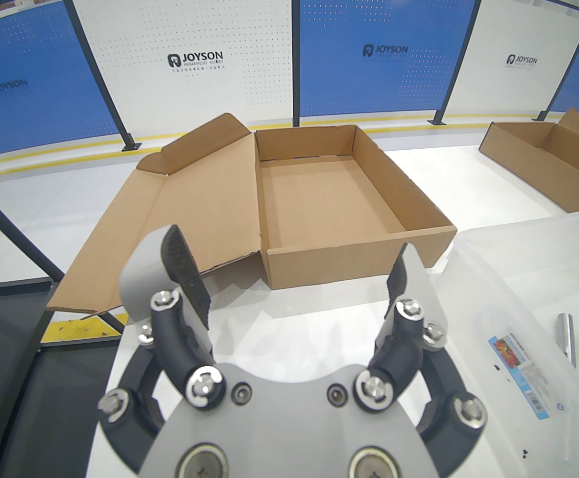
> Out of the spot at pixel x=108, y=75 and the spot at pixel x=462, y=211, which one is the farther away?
The spot at pixel x=108, y=75 is deeper.
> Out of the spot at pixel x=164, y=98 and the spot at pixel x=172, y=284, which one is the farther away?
The spot at pixel x=164, y=98 is deeper.
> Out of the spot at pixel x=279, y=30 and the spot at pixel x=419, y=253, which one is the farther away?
The spot at pixel x=279, y=30 is deeper.
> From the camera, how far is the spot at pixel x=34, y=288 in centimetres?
Approximately 46 cm.
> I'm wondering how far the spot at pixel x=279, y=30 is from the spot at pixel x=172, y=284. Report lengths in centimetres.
Approximately 184 cm.
